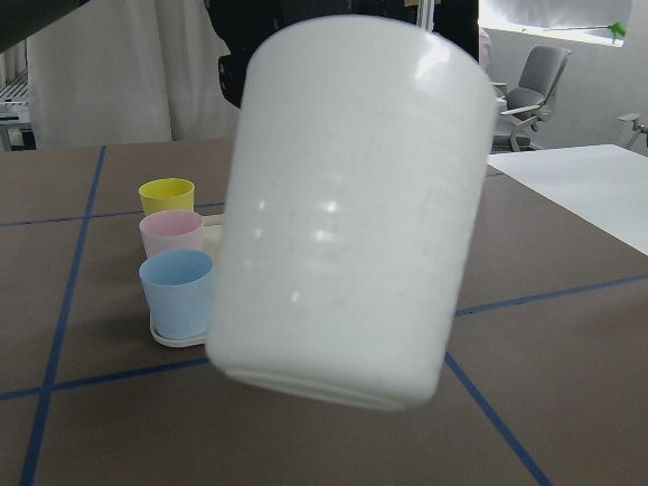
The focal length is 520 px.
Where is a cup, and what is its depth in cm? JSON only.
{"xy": [179, 298], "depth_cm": 52.5}
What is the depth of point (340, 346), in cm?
12.4
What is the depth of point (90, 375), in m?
0.52
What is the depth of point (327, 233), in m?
0.13
